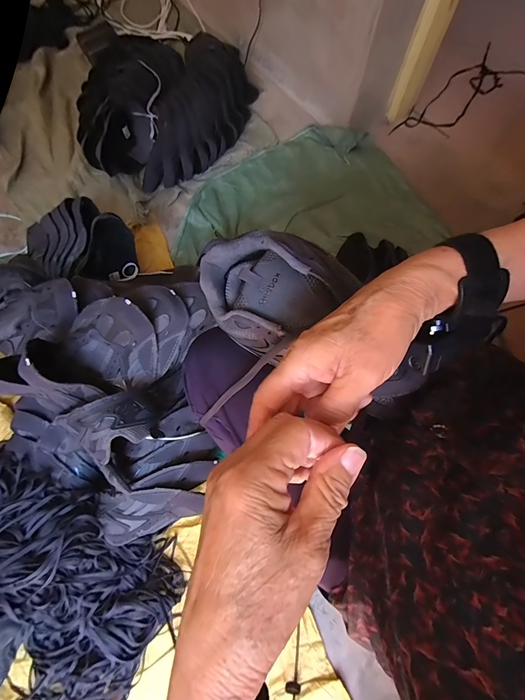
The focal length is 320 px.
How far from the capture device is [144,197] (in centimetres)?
95.6

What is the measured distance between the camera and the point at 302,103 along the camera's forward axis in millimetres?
1092

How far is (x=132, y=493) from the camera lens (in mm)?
606

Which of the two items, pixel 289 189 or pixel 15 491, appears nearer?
pixel 15 491

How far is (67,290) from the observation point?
581 mm

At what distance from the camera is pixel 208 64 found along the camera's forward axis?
0.930 m

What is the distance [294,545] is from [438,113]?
1.451 metres

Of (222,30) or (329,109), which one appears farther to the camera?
(222,30)

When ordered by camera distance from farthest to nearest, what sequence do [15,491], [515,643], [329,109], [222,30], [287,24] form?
[222,30], [329,109], [287,24], [15,491], [515,643]

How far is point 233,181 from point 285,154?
0.196m

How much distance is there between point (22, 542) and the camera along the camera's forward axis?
0.560m

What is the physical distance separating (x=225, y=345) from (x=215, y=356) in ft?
0.061

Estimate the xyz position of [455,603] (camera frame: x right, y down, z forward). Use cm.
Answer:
(11.3, 14.8, 18.9)

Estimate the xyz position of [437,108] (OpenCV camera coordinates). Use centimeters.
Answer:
(60.5, -83.4, 111.2)

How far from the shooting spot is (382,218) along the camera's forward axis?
97.4 centimetres

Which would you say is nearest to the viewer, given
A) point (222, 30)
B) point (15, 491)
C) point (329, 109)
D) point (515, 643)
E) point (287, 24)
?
point (515, 643)

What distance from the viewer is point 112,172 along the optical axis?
91.8 cm

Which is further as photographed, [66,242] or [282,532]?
[66,242]

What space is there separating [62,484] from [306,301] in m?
0.625

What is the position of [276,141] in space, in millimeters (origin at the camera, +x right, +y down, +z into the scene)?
(45, -680, 1052)

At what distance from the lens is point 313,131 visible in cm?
103.1

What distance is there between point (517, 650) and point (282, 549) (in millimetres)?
123

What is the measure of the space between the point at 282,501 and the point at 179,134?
3.329 ft
